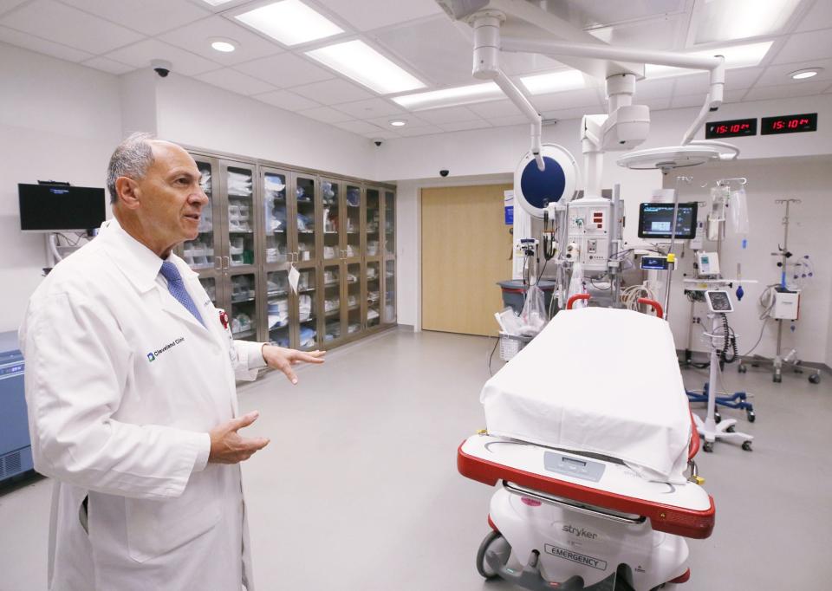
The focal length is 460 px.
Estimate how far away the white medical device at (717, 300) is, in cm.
335.5
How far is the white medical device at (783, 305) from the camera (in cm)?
455.9
